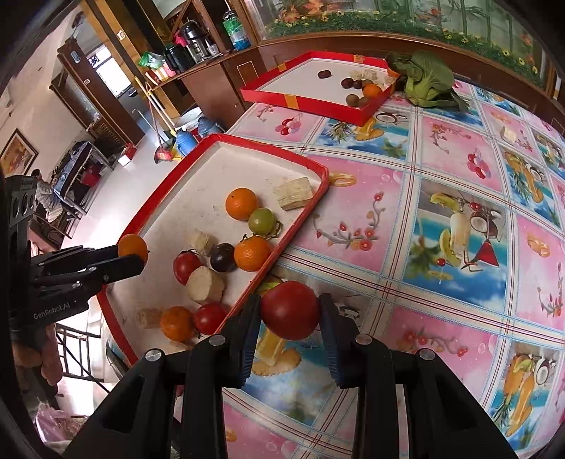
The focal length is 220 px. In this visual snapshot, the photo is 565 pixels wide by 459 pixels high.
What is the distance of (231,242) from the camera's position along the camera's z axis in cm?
22.9

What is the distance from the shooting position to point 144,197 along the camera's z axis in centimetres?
169.5

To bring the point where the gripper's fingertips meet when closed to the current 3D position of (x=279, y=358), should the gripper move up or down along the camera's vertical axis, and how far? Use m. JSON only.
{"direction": "down", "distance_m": 0.064}

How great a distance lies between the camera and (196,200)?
0.887 ft

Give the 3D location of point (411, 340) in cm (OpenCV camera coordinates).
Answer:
(10.3, 8.2, 14.8)

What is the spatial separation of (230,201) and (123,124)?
3.70 meters

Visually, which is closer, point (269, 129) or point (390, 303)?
point (390, 303)

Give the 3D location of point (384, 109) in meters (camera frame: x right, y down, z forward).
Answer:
(0.156, -0.217, 0.281)

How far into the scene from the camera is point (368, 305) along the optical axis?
0.17 metres

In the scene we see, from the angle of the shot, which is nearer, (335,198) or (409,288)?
(409,288)

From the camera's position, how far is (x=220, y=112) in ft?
4.45

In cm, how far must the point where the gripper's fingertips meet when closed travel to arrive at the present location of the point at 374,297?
8.7

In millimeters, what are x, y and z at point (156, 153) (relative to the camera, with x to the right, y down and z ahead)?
(-1413, -964, 1884)

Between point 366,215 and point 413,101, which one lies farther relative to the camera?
point 413,101

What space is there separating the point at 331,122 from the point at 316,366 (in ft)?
1.04

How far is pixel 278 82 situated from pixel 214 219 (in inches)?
14.31

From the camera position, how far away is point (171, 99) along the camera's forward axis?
1.42m

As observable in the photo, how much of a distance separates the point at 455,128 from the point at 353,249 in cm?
27.5

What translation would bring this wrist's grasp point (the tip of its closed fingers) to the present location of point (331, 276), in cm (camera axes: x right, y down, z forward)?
(3.8, -0.6, 6.4)

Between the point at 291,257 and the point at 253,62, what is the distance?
1403mm

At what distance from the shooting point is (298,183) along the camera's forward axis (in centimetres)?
21.3

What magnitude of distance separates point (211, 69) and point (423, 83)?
1.33 metres

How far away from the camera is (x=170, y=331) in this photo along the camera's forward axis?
170 millimetres

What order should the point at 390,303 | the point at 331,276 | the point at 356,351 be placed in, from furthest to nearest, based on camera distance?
the point at 331,276
the point at 390,303
the point at 356,351

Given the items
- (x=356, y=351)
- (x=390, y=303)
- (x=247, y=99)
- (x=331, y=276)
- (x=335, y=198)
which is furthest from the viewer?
(x=247, y=99)

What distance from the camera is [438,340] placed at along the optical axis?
0.14 m

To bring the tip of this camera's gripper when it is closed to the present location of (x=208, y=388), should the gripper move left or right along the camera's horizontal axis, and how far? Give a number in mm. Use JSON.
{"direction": "left", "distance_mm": 26}
